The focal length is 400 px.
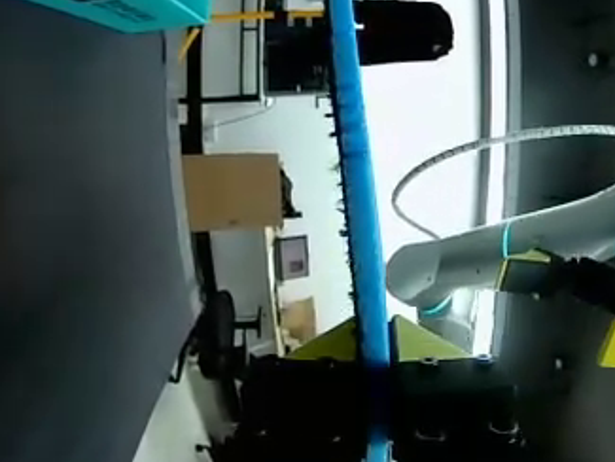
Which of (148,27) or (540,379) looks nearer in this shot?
(148,27)

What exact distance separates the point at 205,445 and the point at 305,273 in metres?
1.778

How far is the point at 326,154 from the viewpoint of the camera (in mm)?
3175

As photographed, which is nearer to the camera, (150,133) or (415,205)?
(150,133)

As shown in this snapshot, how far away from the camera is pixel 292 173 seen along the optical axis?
3.217 meters

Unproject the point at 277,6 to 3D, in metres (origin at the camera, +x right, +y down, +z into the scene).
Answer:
(-0.268, -1.556, 2.506)

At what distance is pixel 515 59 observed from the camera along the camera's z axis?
2559 millimetres

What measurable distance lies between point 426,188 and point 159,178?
2.791 m

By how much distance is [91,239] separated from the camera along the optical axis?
546mm

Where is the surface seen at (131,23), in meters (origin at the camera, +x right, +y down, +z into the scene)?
(-0.293, -0.305, 0.526)

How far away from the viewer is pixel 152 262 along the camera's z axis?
30.80 inches

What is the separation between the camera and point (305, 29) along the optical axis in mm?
2445

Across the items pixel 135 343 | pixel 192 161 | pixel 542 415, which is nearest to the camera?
pixel 135 343

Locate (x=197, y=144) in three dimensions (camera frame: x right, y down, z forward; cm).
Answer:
(-92.3, -67.6, 317.3)

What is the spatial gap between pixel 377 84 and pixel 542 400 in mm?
3590

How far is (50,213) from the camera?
43.9 centimetres

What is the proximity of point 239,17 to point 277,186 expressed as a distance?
1023 mm

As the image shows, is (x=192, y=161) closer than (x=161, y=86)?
No

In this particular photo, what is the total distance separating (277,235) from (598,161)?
8.835ft

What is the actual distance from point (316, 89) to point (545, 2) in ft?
6.628

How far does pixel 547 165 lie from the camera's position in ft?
9.227

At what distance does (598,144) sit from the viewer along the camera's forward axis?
249.1 cm

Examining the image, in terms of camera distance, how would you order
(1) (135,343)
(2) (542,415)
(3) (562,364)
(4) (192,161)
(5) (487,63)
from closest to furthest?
1. (1) (135,343)
2. (4) (192,161)
3. (5) (487,63)
4. (3) (562,364)
5. (2) (542,415)
